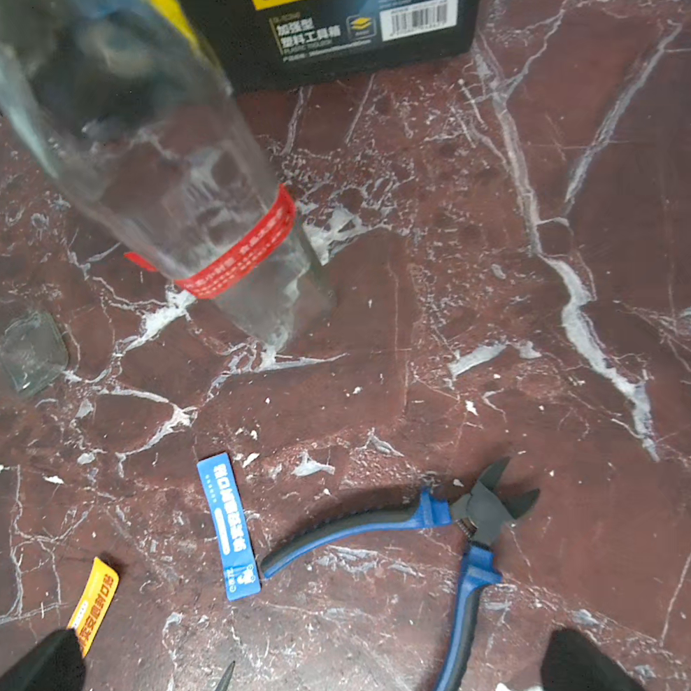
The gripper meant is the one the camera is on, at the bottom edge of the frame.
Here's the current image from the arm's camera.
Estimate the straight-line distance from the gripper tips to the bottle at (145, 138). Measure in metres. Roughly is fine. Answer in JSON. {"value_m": 0.12}
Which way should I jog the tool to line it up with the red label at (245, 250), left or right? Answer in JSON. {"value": "left"}
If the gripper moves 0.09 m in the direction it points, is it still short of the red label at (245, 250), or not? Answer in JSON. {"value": true}
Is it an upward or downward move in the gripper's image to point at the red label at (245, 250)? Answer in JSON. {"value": "up"}
